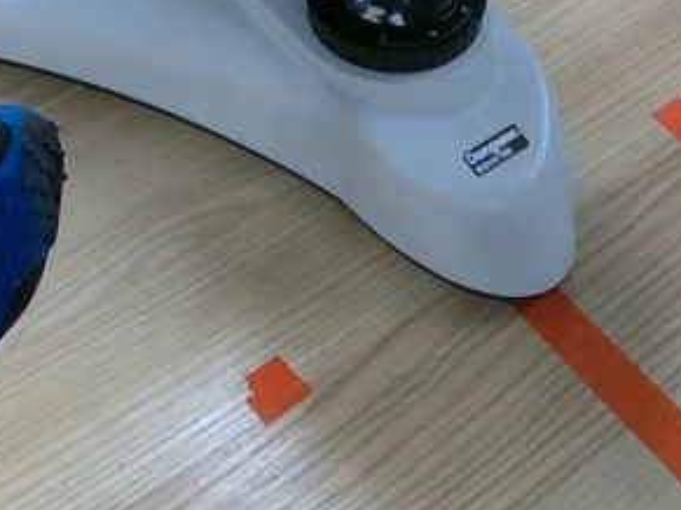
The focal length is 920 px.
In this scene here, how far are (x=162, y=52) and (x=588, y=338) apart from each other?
195 mm

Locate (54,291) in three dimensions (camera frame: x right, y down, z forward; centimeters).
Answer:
(-10.8, 1.3, 35.1)

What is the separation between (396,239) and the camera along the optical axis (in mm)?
338

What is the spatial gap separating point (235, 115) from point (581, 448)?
6.93 inches

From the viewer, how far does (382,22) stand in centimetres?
30.8

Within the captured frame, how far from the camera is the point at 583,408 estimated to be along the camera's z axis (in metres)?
0.33

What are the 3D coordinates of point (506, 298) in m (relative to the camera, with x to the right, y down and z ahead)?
(0.063, 0.016, 0.351)

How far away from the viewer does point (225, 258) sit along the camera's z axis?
360mm

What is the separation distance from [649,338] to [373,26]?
153 mm

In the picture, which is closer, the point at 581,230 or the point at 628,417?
the point at 628,417

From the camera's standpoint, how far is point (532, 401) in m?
0.33

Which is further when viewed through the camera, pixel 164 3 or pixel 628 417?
pixel 164 3

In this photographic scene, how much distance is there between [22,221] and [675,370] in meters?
0.28

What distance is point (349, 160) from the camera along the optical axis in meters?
0.33

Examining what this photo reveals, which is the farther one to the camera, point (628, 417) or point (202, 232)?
point (202, 232)

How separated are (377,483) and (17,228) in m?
0.23

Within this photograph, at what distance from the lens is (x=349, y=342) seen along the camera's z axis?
34.1cm

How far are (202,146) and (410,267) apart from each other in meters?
0.10

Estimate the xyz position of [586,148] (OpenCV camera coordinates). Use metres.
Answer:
(0.105, -0.046, 0.392)

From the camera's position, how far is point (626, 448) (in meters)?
0.32

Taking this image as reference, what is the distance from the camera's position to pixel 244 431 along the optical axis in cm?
32.3
